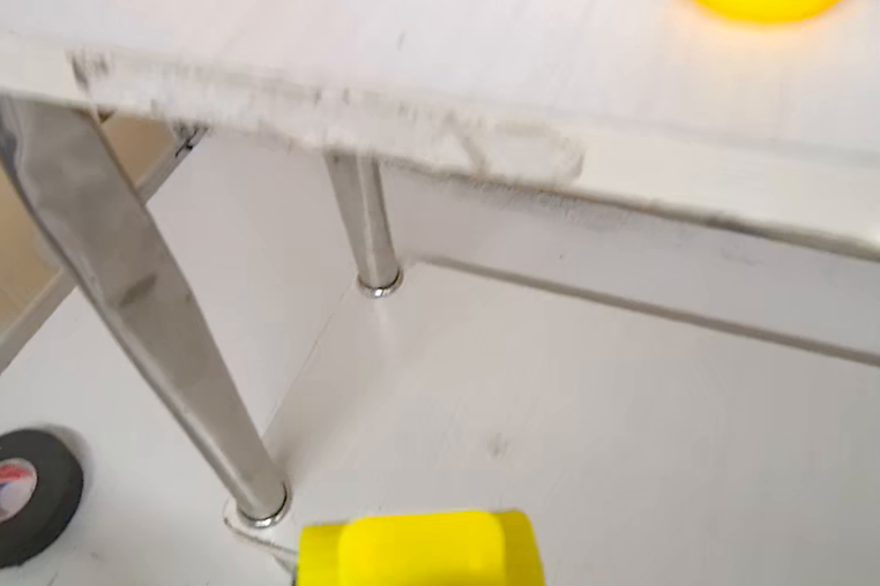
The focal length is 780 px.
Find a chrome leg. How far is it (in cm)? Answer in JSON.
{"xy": [83, 202], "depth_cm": 25.5}
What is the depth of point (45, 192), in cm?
24.2
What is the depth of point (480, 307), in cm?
48.3
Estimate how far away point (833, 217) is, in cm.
13.2
